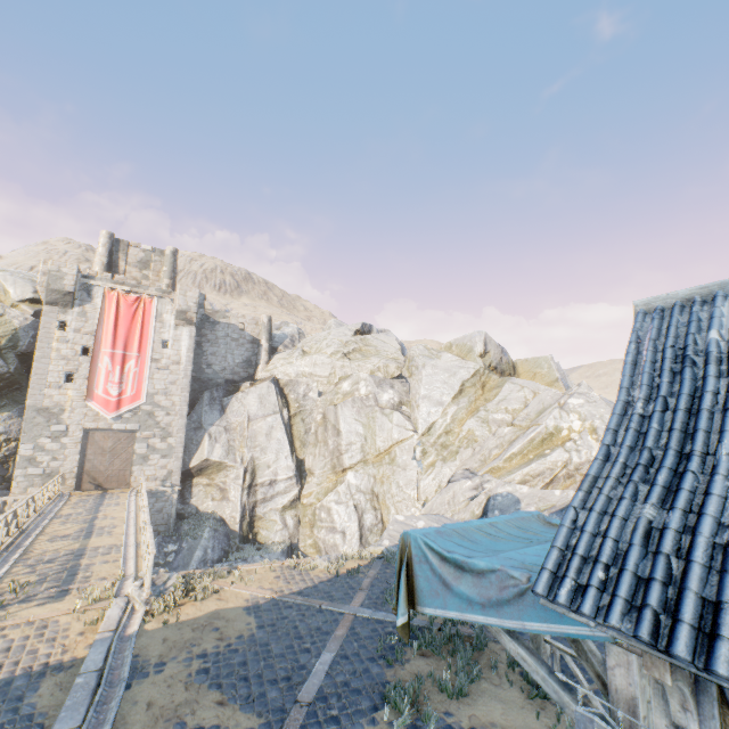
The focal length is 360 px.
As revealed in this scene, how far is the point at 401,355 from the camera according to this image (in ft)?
109

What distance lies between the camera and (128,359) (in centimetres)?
2550

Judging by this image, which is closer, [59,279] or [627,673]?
[627,673]

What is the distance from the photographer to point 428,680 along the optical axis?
6961 millimetres

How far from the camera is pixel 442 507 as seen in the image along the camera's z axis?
754 inches

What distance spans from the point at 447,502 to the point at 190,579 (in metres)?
12.8

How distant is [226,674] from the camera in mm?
6973

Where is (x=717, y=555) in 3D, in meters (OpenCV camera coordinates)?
(2.37, 1.28, 2.45)

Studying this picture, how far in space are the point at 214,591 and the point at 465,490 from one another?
42.1 feet

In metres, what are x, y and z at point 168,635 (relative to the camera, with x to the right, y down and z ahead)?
(-4.43, 6.09, 8.21)

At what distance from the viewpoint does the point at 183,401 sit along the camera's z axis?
88.7ft

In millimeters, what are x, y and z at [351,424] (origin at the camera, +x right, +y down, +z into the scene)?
(-974, 4448, 27109)

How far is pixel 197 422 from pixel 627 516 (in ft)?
100.0

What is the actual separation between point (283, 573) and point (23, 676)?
20.2ft

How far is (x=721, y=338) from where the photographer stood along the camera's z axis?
3.70 m

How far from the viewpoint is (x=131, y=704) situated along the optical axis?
6188mm

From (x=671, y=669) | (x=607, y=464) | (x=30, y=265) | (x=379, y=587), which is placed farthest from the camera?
(x=30, y=265)

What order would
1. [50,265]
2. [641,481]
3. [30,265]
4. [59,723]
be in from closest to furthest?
1. [641,481]
2. [59,723]
3. [50,265]
4. [30,265]

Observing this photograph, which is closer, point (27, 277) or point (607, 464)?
point (607, 464)

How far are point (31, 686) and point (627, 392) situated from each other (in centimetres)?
1135

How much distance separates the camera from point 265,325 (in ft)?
111

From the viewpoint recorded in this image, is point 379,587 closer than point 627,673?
No

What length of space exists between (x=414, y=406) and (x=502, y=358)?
9.29 metres
